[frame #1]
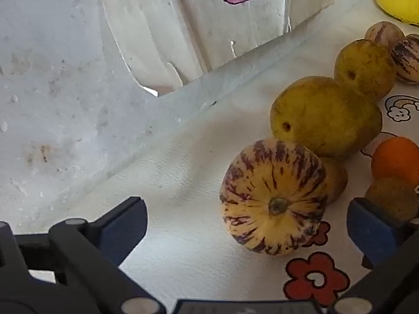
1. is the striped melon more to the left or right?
right
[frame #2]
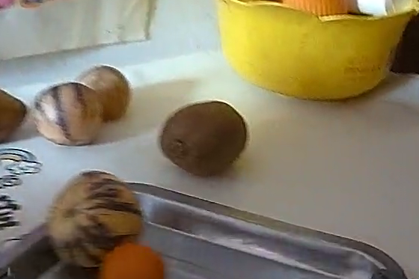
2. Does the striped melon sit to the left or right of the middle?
left
